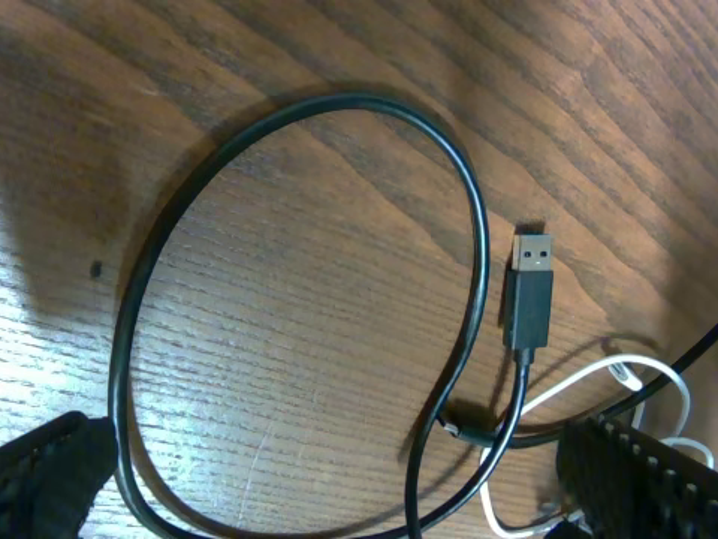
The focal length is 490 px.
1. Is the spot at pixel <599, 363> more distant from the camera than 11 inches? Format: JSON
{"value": false}
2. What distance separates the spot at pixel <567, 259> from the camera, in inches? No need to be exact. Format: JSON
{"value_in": 7}
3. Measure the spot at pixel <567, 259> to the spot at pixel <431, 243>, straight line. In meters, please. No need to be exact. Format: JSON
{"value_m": 0.06}
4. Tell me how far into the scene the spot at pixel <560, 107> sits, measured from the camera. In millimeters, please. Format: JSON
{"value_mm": 157}
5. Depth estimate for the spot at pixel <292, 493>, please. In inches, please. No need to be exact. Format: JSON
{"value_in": 7}
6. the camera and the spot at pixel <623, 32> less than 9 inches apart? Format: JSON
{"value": true}
